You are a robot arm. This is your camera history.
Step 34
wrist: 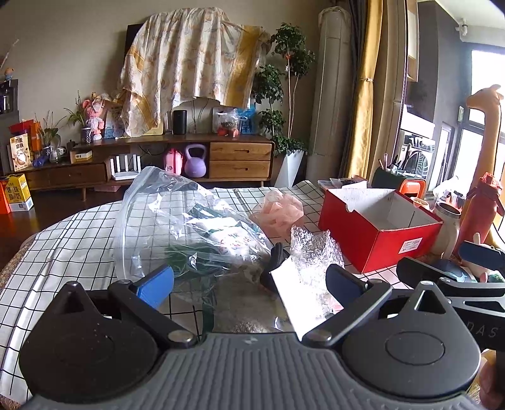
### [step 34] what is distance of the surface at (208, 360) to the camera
4.8 centimetres.

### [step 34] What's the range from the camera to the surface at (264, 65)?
168.2 centimetres.

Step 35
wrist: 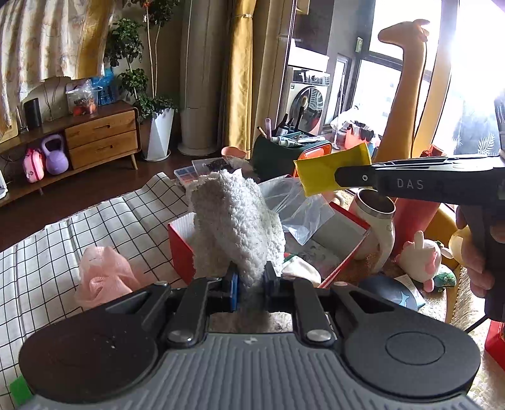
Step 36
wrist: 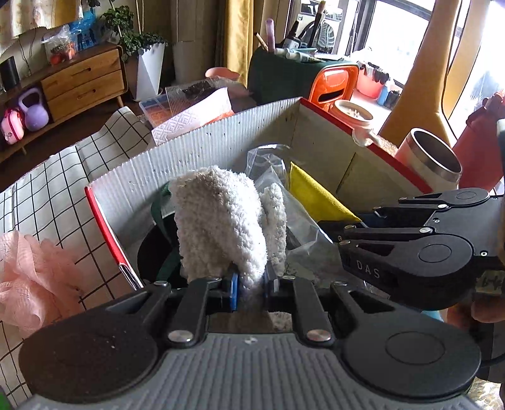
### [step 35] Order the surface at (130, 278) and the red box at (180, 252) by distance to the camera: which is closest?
The surface at (130, 278).

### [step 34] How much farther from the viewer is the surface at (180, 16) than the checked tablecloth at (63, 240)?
92.5 centimetres.

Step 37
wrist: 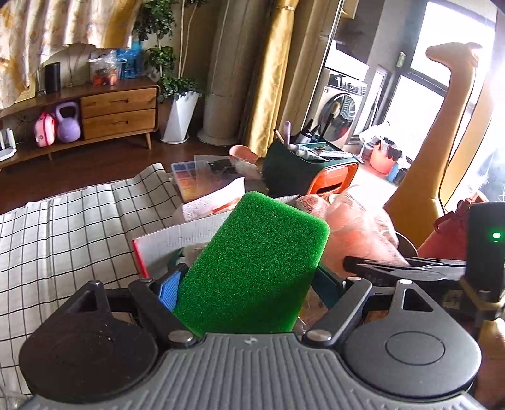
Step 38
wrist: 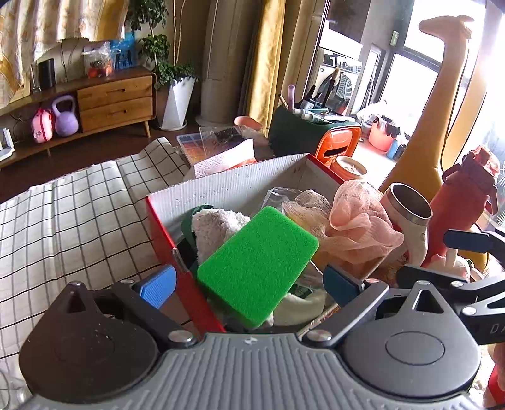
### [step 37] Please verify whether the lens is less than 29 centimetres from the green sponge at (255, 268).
Yes.

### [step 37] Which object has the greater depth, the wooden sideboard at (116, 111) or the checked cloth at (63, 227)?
The wooden sideboard.

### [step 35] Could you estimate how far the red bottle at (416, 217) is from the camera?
40.2 centimetres.

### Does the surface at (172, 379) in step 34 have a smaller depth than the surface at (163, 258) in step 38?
Yes.

